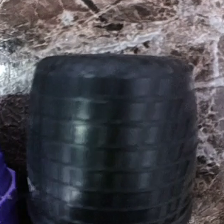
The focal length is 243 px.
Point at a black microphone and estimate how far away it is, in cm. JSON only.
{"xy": [109, 176], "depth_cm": 4.8}
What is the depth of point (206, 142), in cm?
8.2
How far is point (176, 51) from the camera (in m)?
0.073
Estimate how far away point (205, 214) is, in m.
0.091
